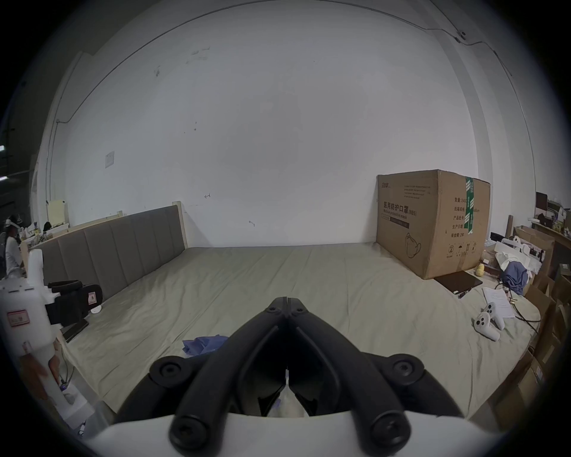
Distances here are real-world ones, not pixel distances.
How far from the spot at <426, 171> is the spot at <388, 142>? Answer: approximately 0.586 m
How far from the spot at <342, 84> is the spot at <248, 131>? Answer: approximately 0.789 m
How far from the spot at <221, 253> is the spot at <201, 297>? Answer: approximately 0.504 m
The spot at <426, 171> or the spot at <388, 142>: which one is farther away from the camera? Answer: the spot at <388, 142>
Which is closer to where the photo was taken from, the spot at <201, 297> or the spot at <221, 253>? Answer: the spot at <201, 297>
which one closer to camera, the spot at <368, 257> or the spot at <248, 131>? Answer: the spot at <368, 257>
